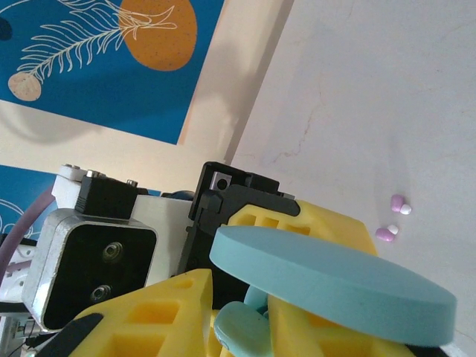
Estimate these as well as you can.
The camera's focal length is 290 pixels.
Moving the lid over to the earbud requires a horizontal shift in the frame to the left.
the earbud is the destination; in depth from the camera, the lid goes farther
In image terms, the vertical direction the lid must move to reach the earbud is down.
